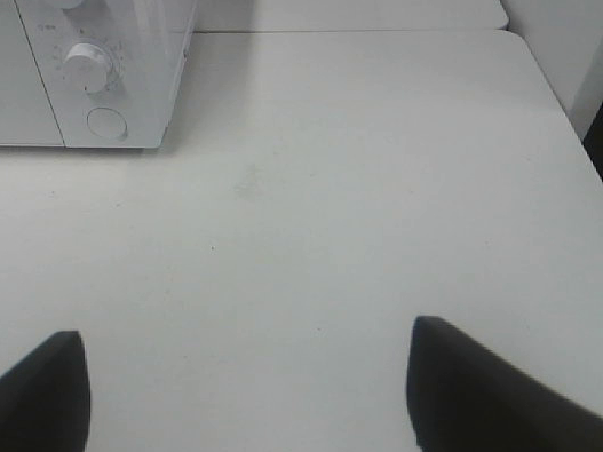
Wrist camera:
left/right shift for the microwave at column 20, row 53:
left: 7 inches
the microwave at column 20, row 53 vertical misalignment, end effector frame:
up: 1 inch
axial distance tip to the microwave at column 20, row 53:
16 inches
